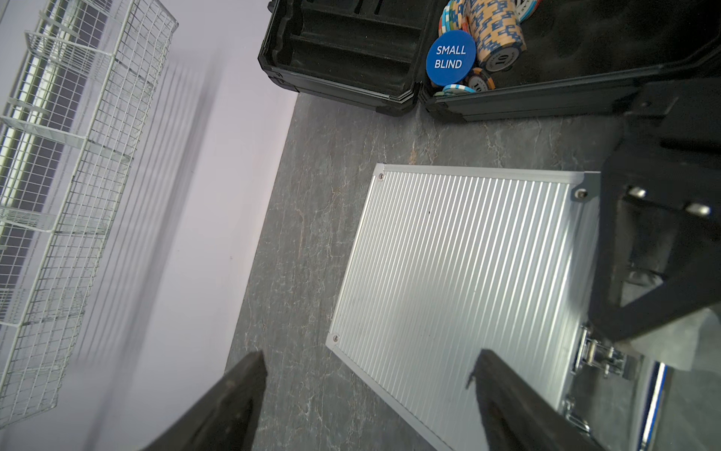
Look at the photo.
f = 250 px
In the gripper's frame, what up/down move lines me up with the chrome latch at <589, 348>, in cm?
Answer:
Move the gripper 6.4 centimetres down.
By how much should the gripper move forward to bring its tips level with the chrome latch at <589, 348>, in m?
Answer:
Something like 0.056 metres.
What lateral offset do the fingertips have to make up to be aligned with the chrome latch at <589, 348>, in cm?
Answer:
15.6 centimetres right or so.
